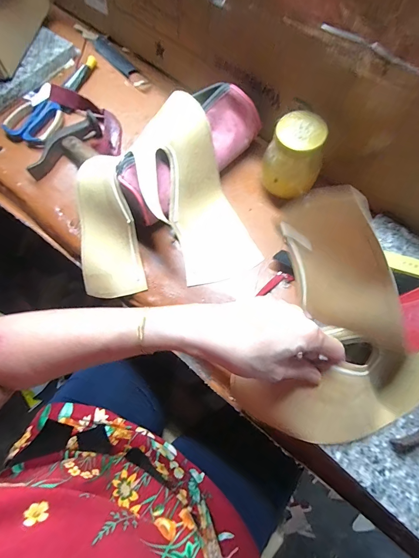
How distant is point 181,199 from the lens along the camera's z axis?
37.4 cm

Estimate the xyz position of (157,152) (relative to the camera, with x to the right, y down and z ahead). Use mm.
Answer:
(-62, -150, 353)

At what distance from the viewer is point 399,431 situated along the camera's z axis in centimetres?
28.6

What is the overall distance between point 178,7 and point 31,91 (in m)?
0.261

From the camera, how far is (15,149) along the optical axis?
439 mm

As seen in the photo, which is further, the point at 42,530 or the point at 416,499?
the point at 416,499

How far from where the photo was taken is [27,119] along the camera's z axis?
1.469 ft

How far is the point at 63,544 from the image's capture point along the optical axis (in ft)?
0.640

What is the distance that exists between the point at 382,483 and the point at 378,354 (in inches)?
4.57

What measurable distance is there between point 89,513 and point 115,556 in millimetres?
33

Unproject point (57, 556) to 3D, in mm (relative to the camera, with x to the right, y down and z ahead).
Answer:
(-96, 176, 189)

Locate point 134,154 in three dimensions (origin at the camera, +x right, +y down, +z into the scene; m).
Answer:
(-0.087, -0.145, 0.345)

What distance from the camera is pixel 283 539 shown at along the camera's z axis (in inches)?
30.10

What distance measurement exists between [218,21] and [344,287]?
0.363 metres

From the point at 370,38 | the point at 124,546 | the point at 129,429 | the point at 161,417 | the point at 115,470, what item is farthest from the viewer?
the point at 161,417

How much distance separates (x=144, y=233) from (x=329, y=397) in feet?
0.893

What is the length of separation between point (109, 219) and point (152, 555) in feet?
1.073

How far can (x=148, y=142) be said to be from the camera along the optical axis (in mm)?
351

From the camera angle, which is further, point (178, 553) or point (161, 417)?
point (161, 417)

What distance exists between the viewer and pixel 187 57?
0.430m

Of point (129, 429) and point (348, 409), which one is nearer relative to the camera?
point (348, 409)

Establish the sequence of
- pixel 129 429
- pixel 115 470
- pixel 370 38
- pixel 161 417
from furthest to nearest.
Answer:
pixel 161 417
pixel 129 429
pixel 115 470
pixel 370 38

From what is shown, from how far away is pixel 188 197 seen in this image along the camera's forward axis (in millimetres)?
377
